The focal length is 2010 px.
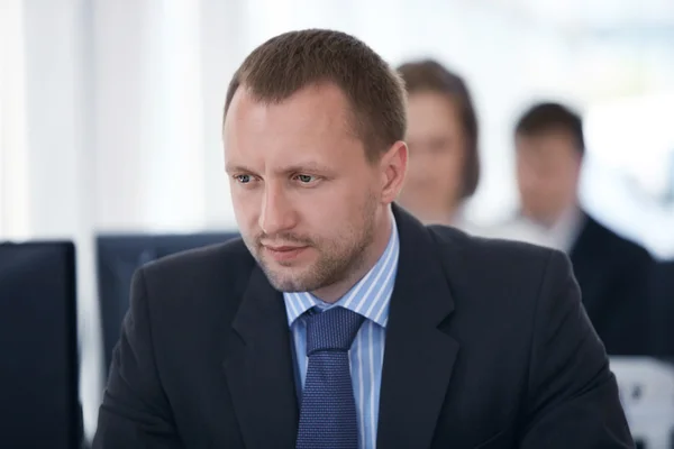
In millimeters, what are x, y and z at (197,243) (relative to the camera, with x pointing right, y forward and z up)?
(-274, 3943, -36)

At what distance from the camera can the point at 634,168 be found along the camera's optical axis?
14.8 metres

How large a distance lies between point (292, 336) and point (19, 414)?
0.79 m

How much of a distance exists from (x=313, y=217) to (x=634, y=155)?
12.1m

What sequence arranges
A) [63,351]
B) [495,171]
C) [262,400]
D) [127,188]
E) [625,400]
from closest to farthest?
[63,351] → [262,400] → [625,400] → [127,188] → [495,171]

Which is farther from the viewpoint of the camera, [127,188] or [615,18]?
[615,18]

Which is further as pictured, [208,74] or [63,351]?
[208,74]

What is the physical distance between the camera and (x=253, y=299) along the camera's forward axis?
3305 millimetres

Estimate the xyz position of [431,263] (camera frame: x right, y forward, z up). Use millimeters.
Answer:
(158, 3350, -65)

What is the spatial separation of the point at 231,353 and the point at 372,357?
0.23 metres

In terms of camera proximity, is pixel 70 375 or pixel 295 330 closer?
pixel 70 375

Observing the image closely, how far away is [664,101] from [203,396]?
39.9 feet

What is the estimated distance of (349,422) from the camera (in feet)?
10.0

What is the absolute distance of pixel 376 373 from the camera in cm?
319

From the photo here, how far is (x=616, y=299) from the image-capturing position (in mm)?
6191

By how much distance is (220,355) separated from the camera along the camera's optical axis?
3232mm

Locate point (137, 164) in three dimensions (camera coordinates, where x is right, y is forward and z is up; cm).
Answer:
(-82, 829, 25)

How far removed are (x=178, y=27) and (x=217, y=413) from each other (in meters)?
5.52

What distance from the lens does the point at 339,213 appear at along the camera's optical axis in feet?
9.82

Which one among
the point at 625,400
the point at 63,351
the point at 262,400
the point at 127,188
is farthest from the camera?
the point at 127,188

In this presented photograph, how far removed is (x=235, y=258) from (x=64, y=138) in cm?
422

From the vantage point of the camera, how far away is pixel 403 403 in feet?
10.2

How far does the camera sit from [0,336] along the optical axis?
8.41ft
